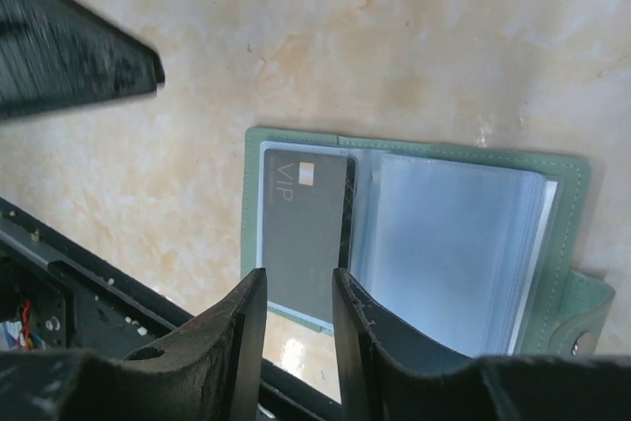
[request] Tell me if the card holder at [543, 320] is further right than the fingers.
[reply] Yep
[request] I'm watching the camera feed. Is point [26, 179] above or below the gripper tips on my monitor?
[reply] Above
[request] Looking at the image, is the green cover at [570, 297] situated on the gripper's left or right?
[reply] right
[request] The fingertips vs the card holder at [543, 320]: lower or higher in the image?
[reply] Higher
